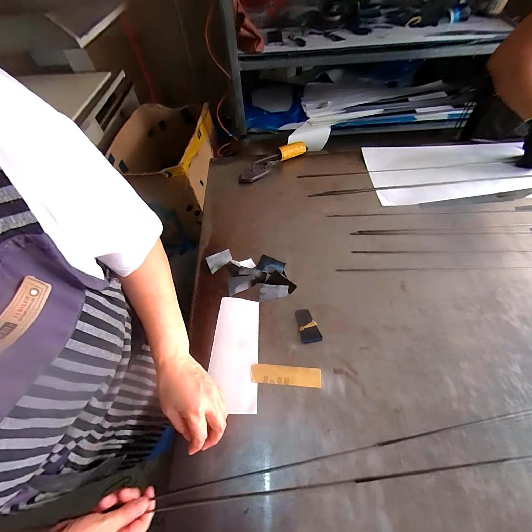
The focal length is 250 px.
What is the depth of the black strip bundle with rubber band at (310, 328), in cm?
49.0
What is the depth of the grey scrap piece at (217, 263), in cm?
58.2
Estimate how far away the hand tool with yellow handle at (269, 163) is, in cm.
74.2
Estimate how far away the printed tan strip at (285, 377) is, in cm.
44.2
